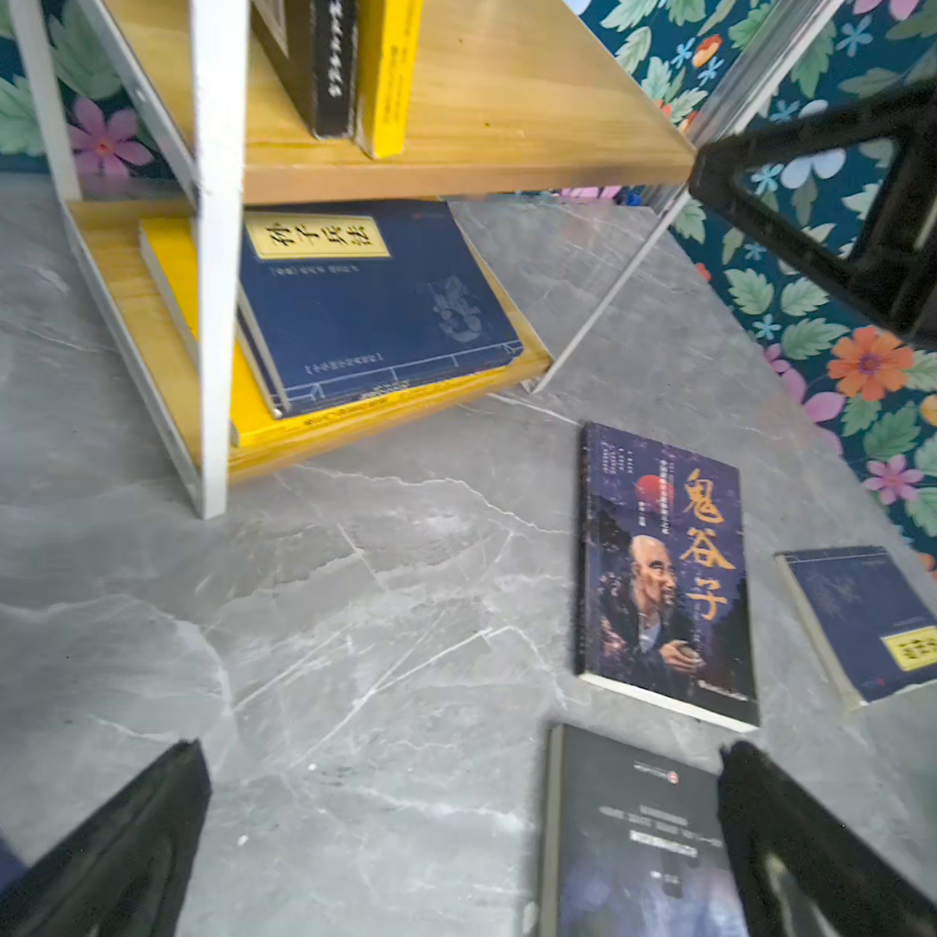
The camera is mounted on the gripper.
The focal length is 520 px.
**Does the black-spined book seen at (665,635) have to shift right to be in line with the gripper, which stays put?**
no

**Versus the yellow-edged book seen at (275,443), is the black-spined book seen at (665,635) further right or further left in the image?**
right

**So to get the yellow book seen at (400,47) to the black-spined book seen at (665,635), are we moving it closer to the camera or farther from the camera?**
farther

